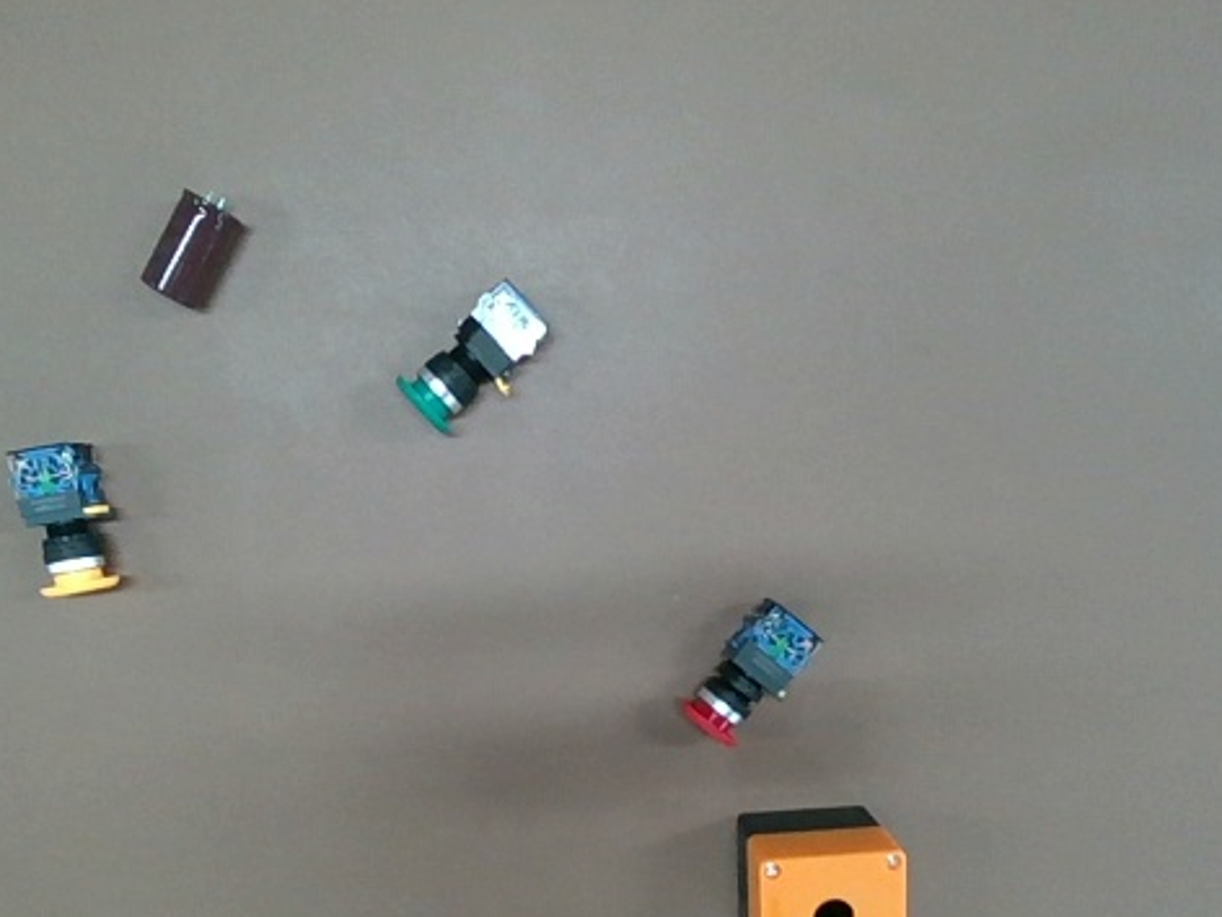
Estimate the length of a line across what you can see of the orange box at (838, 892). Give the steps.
True size ≈ 8.5 cm
Edge pixels: (741, 896), (904, 890)
Apparent size = √((904 - 741)² + (896 - 890)²) = 163 px
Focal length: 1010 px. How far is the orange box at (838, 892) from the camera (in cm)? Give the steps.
Depth = focal length × true size / apparent size = 1010 × 8.5 / 163 = 52.7 cm
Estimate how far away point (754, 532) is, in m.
0.549
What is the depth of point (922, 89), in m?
0.507
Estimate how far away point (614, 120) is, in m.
0.508
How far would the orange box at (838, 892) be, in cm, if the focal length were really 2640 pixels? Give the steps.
Depth = focal length × true size / apparent size = 2640 × 8.5 / 163 = 137.7 cm
